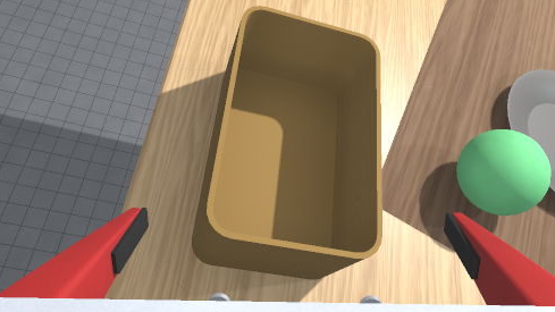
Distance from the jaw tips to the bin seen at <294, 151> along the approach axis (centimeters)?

I'd say 16.9 cm.

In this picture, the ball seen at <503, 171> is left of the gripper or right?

That's right.

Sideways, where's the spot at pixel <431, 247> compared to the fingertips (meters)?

About 0.101 m right, I think.

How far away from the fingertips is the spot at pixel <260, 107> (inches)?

Distance is 7.5 in.

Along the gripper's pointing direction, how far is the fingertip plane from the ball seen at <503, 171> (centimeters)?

14.8 cm or so.

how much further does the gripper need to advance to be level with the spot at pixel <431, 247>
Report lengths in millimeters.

Estimated 150 mm.

